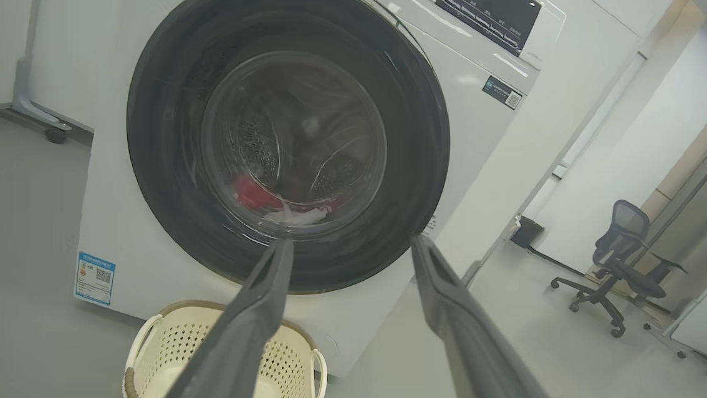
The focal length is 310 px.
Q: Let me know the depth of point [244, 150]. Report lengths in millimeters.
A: 544 mm
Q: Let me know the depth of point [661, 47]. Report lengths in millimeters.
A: 2912 mm
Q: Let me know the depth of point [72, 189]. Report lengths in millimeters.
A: 831 mm
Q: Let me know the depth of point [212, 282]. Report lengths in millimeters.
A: 550 mm
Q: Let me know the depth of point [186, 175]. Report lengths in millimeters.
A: 475 mm
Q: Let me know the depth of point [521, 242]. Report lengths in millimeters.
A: 3323 mm
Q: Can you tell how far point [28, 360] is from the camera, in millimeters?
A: 425 mm
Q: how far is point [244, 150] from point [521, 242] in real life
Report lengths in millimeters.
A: 3486 mm
